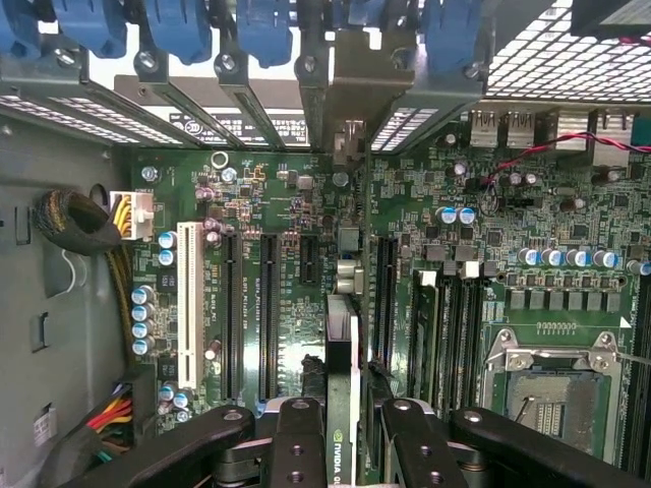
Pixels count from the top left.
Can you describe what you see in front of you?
My black gripper is holding an upright card inside an open computer case, above a green circuit board with slots, cables and capacitors.
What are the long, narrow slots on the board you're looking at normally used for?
Plugging in expansion cards or memory
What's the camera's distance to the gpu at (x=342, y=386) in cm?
Approximately 13.3 cm.
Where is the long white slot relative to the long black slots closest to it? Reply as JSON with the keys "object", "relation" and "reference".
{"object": "long white slot", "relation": "to the left of", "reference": "nearest long black slots"}
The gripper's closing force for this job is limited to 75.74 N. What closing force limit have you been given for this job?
My closing force is limited to 75.74 N.
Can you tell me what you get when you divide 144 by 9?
Dividing 144 by 9 gives 16.
